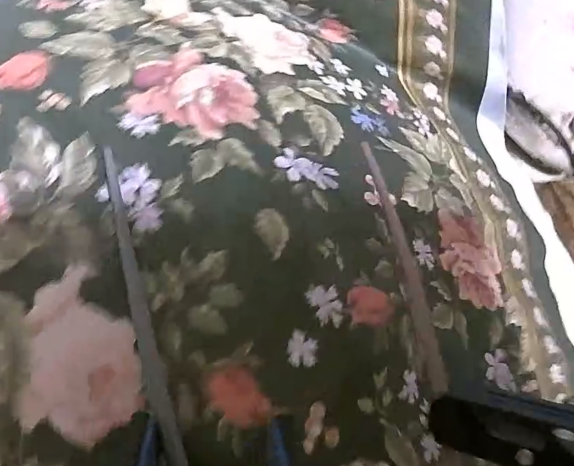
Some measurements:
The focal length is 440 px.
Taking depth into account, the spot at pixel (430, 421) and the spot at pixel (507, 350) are 10.1 centimeters apart.
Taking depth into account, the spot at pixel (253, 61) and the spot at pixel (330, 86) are 4.5 centimeters apart.
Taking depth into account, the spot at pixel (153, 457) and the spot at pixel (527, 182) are 32.6 centimeters apart.
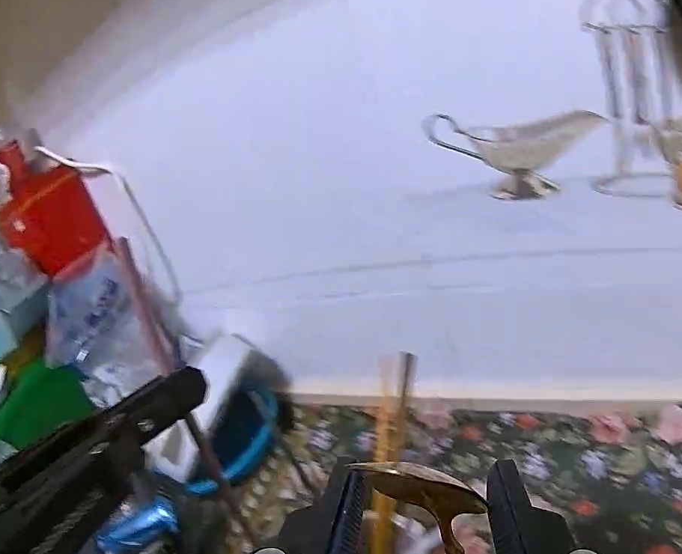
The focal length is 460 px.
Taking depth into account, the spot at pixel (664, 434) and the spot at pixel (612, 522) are 11.1 centimeters apart.
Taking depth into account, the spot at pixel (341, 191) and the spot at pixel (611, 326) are 27.3 centimeters apart.
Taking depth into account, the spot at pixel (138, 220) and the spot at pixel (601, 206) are 51.4 centimeters apart.
